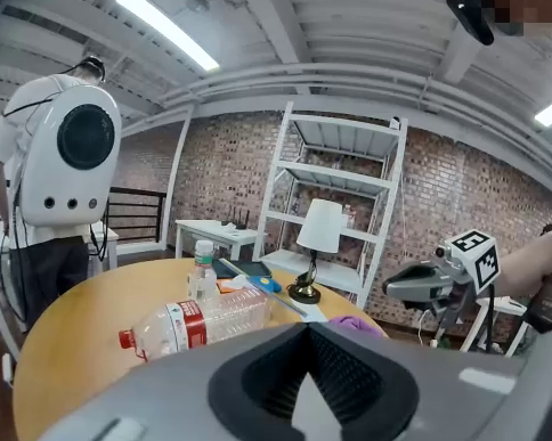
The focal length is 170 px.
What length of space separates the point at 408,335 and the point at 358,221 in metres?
1.514

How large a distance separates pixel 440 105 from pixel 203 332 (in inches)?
100.07

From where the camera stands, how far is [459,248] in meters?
0.164

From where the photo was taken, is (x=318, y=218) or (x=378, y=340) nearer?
(x=378, y=340)

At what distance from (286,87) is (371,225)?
6.670ft

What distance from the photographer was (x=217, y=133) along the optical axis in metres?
2.417

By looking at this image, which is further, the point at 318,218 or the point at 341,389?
the point at 318,218

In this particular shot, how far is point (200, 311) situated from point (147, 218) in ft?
10.555

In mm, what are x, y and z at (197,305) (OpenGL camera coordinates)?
(-161, -166, -312)

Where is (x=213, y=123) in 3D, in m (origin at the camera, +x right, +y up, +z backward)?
(-0.961, 1.467, -2.459)

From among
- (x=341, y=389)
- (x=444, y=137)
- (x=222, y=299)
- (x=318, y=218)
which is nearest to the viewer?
(x=341, y=389)

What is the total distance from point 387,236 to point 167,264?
1.879 m

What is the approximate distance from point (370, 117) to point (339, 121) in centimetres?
89.1

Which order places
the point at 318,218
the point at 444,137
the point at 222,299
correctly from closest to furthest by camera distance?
the point at 222,299, the point at 318,218, the point at 444,137

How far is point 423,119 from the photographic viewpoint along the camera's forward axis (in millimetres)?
1430

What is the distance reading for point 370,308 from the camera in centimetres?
160.6

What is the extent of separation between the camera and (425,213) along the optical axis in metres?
1.423

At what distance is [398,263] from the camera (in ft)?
5.000

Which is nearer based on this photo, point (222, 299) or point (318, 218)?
point (222, 299)

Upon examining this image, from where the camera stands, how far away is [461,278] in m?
0.142

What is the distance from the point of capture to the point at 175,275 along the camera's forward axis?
601 mm

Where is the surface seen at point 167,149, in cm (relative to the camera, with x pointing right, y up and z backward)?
(-195.1, 127.7, -283.2)

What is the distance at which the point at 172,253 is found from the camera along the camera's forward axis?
8.532 feet
